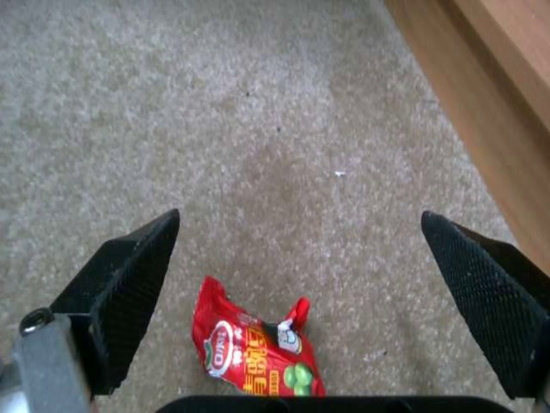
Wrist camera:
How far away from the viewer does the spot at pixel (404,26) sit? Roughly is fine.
approx. 0.28 m
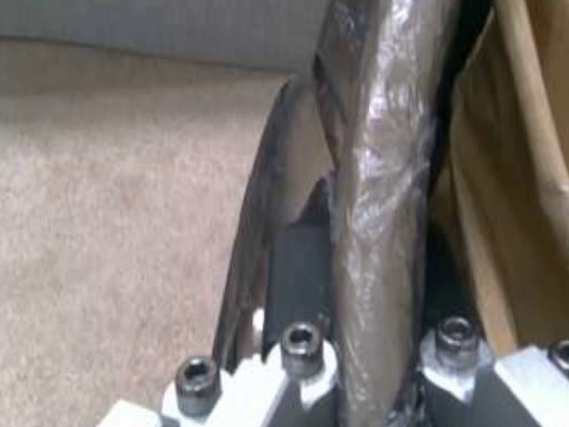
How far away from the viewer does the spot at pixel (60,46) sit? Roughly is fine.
approx. 0.64 m
